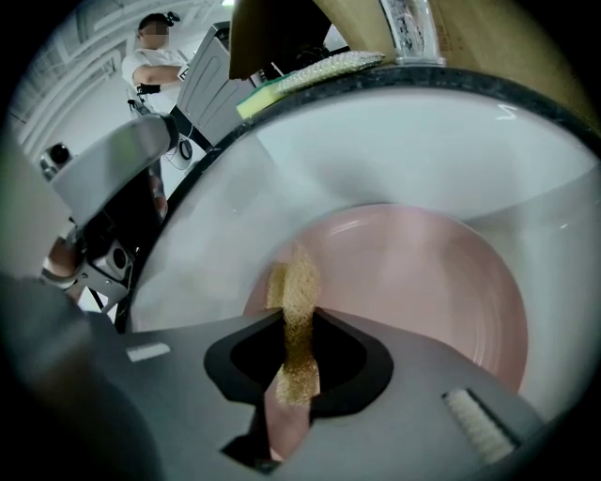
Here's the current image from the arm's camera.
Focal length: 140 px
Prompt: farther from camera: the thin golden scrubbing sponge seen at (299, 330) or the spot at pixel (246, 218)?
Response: spot at pixel (246, 218)

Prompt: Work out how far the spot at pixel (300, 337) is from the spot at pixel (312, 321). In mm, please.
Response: 14

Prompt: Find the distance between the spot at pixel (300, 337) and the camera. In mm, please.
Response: 86

